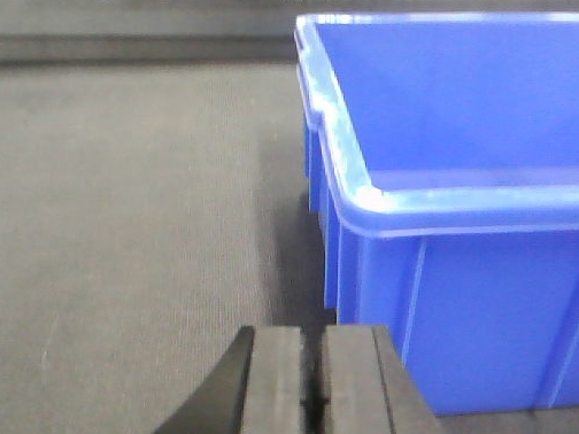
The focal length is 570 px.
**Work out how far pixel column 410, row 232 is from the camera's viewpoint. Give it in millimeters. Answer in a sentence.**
From the lens, pixel column 410, row 232 is about 250mm away.

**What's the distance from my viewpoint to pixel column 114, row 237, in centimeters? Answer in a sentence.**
In this image, the depth of pixel column 114, row 237 is roughly 53.3cm.

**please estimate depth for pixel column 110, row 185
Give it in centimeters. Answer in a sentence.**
The distance between the lens and pixel column 110, row 185 is 61.7cm.

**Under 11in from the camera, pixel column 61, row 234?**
No.

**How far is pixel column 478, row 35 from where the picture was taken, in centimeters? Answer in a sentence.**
Pixel column 478, row 35 has a depth from the camera of 53.5cm.

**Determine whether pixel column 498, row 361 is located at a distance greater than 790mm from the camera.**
No.

